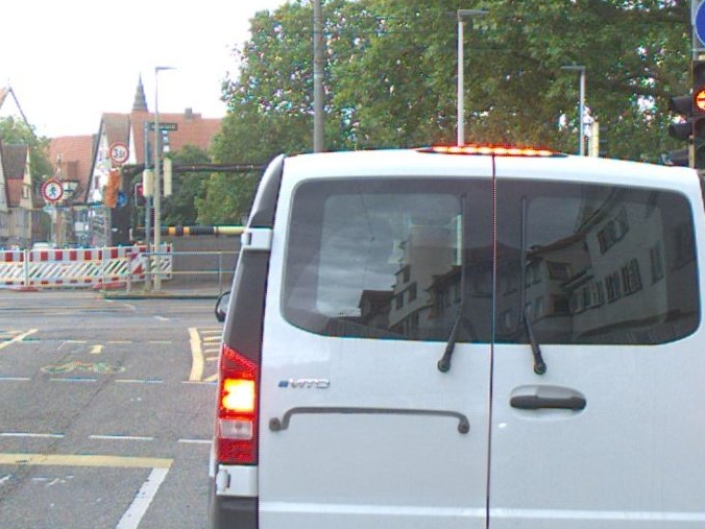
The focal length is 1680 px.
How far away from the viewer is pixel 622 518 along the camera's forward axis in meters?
5.41

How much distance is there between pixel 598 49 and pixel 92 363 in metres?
25.2

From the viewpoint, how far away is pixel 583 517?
5.40 metres

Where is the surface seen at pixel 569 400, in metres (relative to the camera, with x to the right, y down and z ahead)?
(0.70, 0.41, 5.40)

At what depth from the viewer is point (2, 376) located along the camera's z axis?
1829cm

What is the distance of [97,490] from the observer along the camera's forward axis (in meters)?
10.7

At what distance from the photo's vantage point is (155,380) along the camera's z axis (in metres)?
18.3

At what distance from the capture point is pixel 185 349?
2250 centimetres

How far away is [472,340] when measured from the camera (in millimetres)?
5412

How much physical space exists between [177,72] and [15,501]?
3075 cm

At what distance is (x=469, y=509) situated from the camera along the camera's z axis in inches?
214

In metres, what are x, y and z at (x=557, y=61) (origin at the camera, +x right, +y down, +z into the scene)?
(5.07, -4.77, 41.46)

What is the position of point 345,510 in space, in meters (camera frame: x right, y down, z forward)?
(-0.02, 0.76, 5.44)

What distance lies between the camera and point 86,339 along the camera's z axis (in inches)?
972
